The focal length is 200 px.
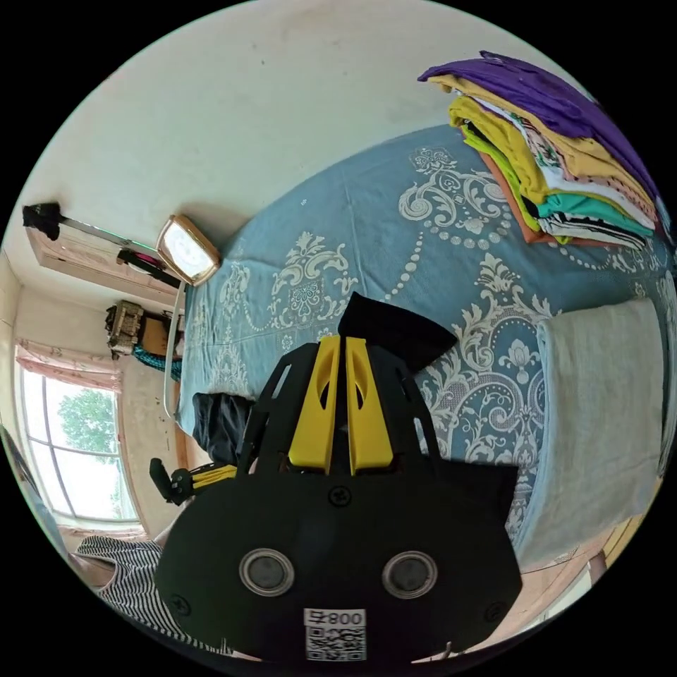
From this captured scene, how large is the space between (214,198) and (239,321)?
0.566 meters

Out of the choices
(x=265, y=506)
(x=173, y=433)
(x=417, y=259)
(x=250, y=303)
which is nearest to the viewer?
(x=265, y=506)

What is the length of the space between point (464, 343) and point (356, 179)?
0.503 metres

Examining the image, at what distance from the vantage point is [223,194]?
588 millimetres

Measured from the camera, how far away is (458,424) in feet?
0.819

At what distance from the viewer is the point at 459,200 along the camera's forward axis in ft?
0.944

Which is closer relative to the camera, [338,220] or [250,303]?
[338,220]

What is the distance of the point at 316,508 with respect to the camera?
4.2 centimetres

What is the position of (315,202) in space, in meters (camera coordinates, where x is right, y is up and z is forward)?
(-0.082, 0.429, 0.506)

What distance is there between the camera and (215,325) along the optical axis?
2.462ft

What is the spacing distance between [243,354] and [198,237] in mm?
657

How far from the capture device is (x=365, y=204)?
0.408m

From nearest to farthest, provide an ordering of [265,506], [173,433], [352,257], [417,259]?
[265,506] < [417,259] < [352,257] < [173,433]

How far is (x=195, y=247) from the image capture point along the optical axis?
2.476 feet

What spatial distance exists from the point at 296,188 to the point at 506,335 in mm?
770

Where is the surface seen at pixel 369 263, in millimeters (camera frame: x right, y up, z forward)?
(54, 166, 382)

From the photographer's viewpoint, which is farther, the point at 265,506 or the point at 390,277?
the point at 390,277

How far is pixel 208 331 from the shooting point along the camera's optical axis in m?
0.790

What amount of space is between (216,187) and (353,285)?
74.4cm

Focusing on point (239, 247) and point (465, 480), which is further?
point (239, 247)

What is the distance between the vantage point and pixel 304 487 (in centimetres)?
4.7

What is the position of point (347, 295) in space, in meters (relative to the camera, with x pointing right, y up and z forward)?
(0.009, 0.103, 0.399)

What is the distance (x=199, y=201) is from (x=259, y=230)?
344mm
